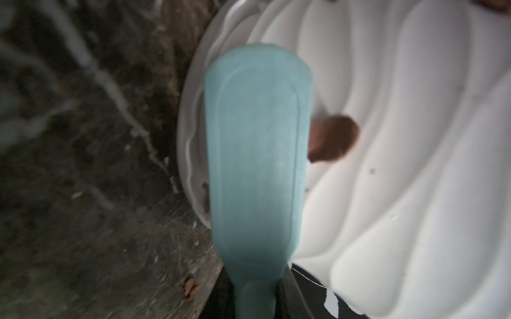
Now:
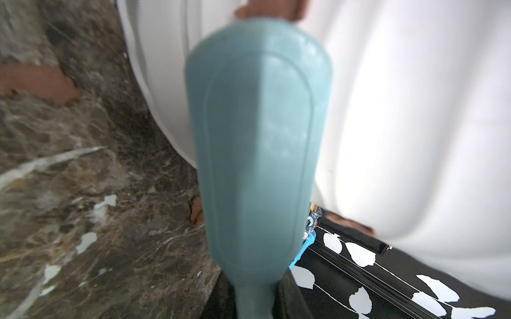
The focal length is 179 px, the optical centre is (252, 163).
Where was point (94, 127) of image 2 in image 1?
[107, 304]
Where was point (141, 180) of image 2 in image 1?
[145, 303]
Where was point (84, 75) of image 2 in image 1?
[97, 285]
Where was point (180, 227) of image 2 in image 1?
[177, 303]
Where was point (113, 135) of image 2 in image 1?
[122, 297]
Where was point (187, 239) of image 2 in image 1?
[183, 305]
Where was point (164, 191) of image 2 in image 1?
[163, 294]
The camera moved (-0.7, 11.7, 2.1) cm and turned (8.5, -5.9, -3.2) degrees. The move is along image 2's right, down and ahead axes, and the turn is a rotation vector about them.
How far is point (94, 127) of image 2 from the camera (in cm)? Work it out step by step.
In image 1: (107, 304)
Lens distortion: small, but non-square pixels can throw off triangulation
Depth by eye: about 9.3 cm
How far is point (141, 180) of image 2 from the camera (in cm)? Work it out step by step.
In image 1: (145, 303)
Lens distortion: small, but non-square pixels can throw off triangulation
Depth by eye: about 12.2 cm
